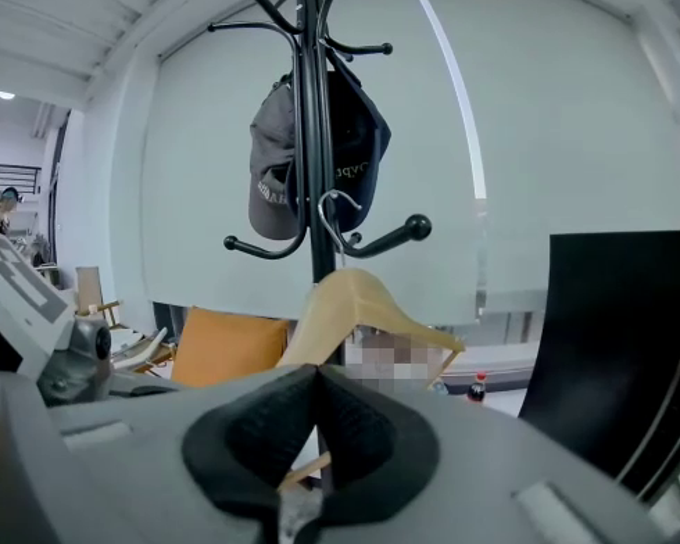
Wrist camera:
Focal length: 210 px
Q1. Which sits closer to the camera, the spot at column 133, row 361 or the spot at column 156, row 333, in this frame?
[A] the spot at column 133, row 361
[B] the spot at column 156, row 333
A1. A

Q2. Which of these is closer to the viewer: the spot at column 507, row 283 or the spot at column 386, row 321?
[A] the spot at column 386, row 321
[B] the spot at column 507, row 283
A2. A

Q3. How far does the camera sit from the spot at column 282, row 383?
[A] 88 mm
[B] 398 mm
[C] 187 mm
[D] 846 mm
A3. A

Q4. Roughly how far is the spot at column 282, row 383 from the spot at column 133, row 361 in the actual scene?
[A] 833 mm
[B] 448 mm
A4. A

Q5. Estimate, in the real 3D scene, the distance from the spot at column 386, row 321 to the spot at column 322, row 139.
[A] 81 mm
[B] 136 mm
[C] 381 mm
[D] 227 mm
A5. D

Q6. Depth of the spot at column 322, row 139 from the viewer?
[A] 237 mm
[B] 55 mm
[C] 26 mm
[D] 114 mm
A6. A

